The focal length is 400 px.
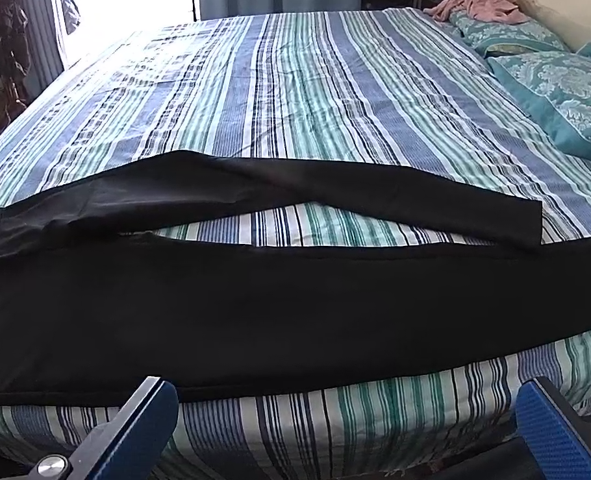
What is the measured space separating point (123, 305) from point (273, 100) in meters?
0.591

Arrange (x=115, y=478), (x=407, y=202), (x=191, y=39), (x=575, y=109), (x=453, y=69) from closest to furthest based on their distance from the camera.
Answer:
(x=115, y=478) → (x=407, y=202) → (x=575, y=109) → (x=453, y=69) → (x=191, y=39)

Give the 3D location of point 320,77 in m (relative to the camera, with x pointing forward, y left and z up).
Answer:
(0.945, -0.054, 0.409)

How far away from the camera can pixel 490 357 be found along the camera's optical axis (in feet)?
1.080

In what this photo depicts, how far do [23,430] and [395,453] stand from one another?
0.384 meters

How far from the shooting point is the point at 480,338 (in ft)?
1.122

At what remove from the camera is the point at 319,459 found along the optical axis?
334mm

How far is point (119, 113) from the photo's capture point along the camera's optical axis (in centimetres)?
83.7

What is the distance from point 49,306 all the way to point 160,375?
0.175 m

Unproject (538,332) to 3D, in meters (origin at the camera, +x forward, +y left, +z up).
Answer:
(0.339, -0.242, -0.091)

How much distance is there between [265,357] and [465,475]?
0.635 ft

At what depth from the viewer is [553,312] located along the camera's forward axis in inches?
13.90

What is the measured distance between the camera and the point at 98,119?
32.54 inches

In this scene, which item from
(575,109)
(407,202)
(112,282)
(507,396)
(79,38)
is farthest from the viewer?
(79,38)

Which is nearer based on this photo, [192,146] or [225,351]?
[225,351]

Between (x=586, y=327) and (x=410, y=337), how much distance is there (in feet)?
0.666

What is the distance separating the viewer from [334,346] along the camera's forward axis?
1.127 ft

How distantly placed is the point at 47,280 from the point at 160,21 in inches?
117.24

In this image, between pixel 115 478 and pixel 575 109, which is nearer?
pixel 115 478

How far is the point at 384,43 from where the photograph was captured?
1182 mm

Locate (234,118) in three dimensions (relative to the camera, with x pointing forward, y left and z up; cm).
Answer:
(76.1, 12.3, 24.0)

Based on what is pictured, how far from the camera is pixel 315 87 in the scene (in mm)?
894

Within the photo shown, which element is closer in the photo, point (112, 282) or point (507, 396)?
point (507, 396)
